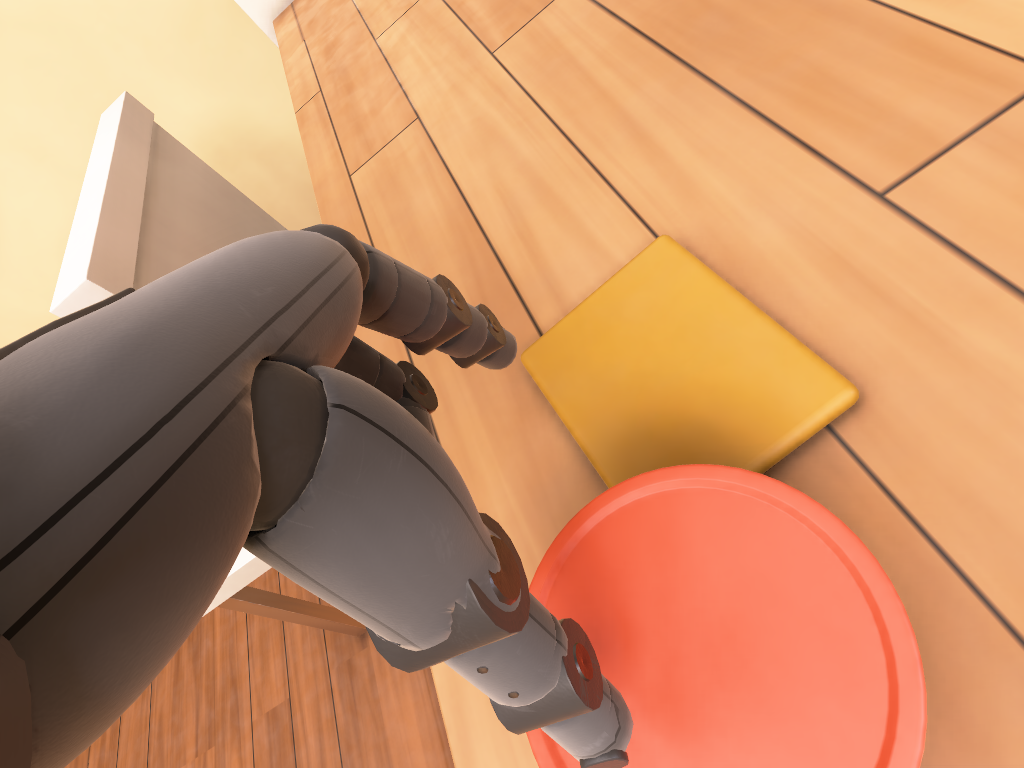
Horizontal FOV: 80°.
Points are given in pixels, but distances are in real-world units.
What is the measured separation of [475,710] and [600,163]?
30.4 cm

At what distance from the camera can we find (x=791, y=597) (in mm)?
155

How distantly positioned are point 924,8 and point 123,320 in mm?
382

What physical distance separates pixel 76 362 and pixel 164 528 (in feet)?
0.071

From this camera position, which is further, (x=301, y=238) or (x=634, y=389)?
(x=634, y=389)

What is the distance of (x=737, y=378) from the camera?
0.254 meters

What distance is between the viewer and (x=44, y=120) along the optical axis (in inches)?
48.38

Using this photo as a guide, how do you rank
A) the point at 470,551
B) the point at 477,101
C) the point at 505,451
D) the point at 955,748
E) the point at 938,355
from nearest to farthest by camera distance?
1. the point at 470,551
2. the point at 955,748
3. the point at 938,355
4. the point at 505,451
5. the point at 477,101

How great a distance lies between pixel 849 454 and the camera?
8.97 inches

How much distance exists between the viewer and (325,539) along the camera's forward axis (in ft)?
0.280

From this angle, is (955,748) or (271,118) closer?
(955,748)

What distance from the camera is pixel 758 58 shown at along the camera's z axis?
0.347 metres

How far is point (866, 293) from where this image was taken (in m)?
0.252

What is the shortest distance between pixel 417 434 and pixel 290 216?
1.596 metres

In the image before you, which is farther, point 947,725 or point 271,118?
point 271,118

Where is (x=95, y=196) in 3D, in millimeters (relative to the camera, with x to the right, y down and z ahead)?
(-522, -235, 770)

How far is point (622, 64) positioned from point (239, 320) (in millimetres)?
400

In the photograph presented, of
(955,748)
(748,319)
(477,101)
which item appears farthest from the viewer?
(477,101)

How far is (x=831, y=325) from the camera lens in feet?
0.833

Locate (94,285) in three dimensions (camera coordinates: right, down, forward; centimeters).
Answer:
(-44.0, -10.4, 64.8)

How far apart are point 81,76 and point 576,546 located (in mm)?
1476

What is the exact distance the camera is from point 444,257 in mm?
415

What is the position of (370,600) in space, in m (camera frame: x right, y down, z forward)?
(-0.022, 0.033, 0.094)
